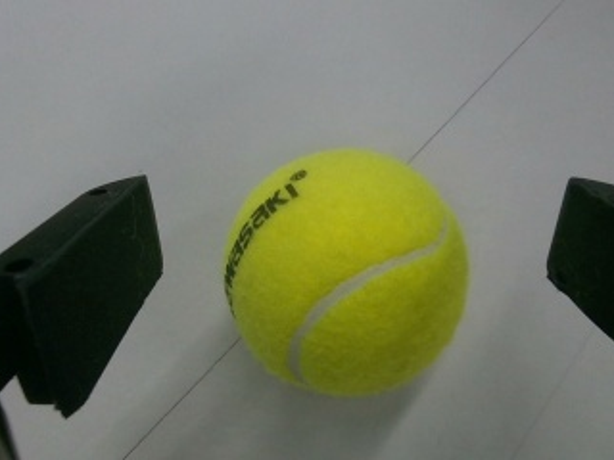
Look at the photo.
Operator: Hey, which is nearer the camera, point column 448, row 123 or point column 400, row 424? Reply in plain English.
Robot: Between point column 448, row 123 and point column 400, row 424, the one closer to the camera is point column 400, row 424.
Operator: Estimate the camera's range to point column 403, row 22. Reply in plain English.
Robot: Point column 403, row 22 appears at a camera distance of 0.188 meters.
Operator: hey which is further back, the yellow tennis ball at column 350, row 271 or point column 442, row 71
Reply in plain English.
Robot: Checking the yellow tennis ball at column 350, row 271 against point column 442, row 71, the farther from the camera turns out to be point column 442, row 71.
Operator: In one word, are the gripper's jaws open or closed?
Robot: Open
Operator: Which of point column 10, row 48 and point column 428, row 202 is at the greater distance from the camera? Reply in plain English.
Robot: Checking point column 10, row 48 against point column 428, row 202, the farther from the camera turns out to be point column 10, row 48.
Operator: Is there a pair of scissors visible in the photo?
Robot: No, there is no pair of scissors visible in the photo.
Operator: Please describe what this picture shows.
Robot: The picture shows a yellow tennis ball with dark lettering and a pale curved seam, resting on a light grey surface marked by a thin dark line, with a dark gripper jaw on either side.
